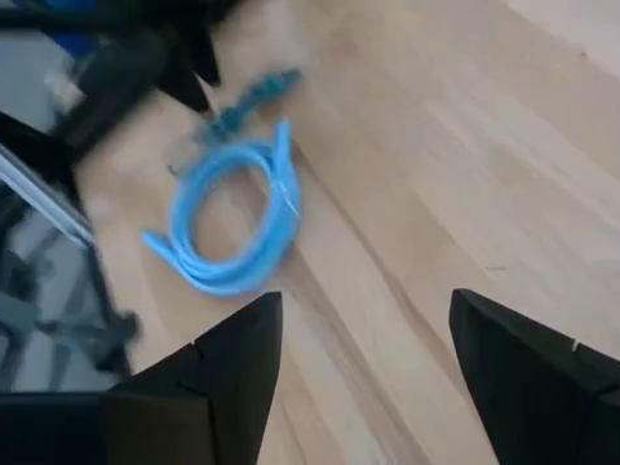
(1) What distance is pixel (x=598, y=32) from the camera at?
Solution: 268 millimetres
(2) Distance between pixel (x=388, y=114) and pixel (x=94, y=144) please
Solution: 352 millimetres
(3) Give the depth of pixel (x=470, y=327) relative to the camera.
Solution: 91 millimetres
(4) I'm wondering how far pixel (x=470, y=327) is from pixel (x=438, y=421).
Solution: 183 millimetres
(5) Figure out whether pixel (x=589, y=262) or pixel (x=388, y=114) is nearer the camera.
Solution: Pixel (x=589, y=262)
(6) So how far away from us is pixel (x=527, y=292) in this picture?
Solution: 243 millimetres
